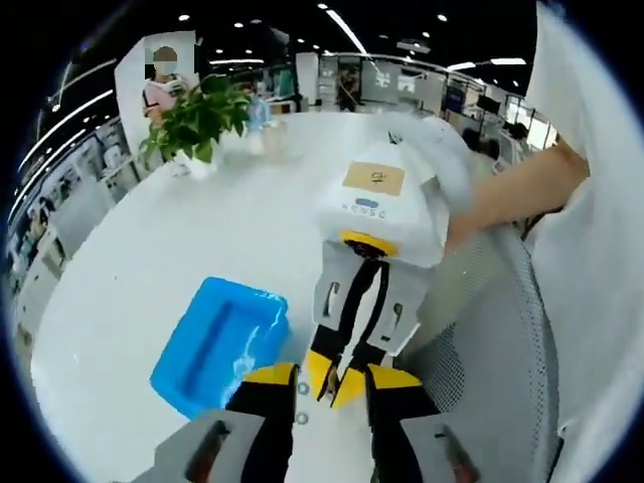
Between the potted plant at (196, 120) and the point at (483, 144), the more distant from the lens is the point at (483, 144).
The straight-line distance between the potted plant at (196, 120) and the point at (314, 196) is forty centimetres.
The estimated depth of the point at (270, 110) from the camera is fifty-five centimetres.
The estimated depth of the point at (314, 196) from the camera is forty-six centimetres.
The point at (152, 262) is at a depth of thirty-three centimetres.
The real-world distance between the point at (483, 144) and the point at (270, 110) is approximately three hundred thirty-six centimetres.
